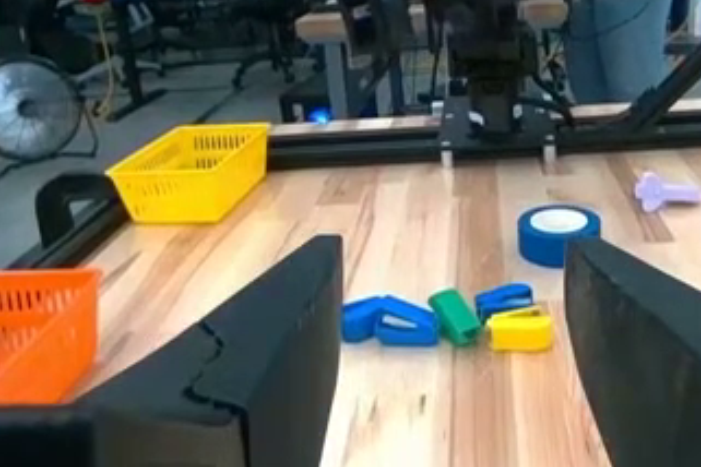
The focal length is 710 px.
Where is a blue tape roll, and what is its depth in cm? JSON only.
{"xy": [547, 232], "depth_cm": 52.8}
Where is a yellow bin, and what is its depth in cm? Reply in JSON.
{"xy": [186, 177], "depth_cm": 65.4}
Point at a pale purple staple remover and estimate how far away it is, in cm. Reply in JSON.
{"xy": [658, 195], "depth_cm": 61.7}
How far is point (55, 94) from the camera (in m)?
3.510
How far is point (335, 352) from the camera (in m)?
0.096
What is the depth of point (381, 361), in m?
0.428
